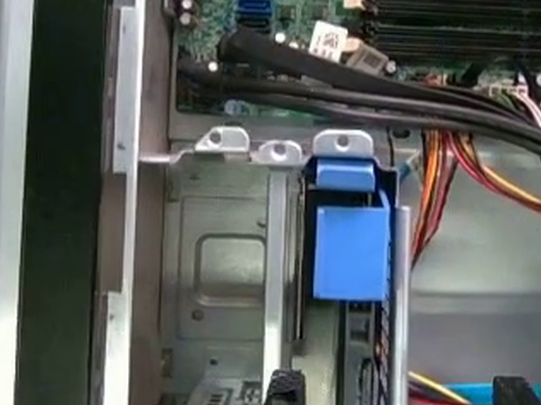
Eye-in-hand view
lens-to-spot at pixel [334, 11] distance (cm)	32.6
lens-to-spot at pixel [279, 173] distance (cm)	19.8
lens-to-spot at pixel [139, 38] distance (cm)	18.5
lens-to-spot at pixel [297, 315] distance (cm)	20.1
